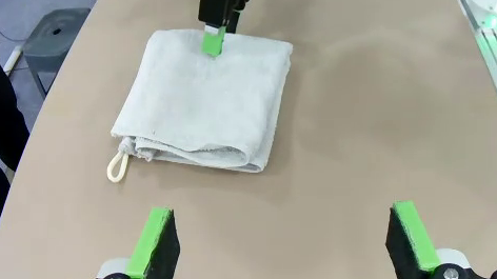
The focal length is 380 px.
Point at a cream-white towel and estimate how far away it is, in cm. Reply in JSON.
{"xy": [200, 108], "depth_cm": 41.0}
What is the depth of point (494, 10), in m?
0.72
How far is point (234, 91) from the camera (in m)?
0.42
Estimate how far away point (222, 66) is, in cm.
44.2
